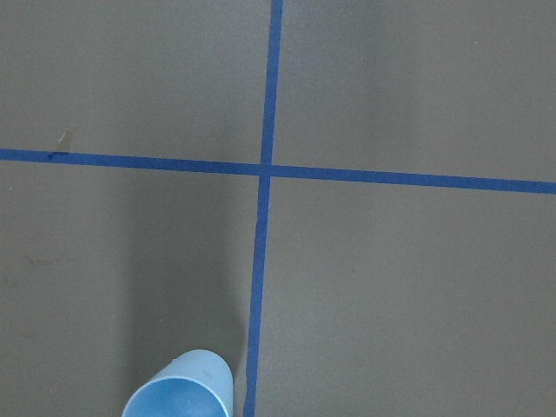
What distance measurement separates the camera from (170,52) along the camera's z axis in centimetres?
35.9

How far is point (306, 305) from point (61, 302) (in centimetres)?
22.0

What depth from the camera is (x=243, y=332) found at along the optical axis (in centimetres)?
36.0

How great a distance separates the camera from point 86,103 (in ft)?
1.178

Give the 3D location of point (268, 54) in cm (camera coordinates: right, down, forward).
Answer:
(-0.9, -13.7, 35.9)

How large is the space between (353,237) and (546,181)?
0.595ft

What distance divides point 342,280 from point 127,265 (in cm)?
19.4

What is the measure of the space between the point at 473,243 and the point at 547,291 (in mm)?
80

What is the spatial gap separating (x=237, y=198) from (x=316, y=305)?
11.9 cm

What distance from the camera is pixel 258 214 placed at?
0.359 m

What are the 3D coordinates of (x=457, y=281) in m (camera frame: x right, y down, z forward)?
(0.161, 0.066, 0.359)

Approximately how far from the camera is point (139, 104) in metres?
0.359

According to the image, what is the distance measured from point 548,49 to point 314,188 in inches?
9.68

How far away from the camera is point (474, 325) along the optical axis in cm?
35.9

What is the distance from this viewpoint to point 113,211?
1.179ft

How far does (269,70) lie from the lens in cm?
35.9

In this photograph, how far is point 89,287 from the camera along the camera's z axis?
1.180 feet

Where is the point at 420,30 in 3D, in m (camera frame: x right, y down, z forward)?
(0.127, -0.158, 0.359)
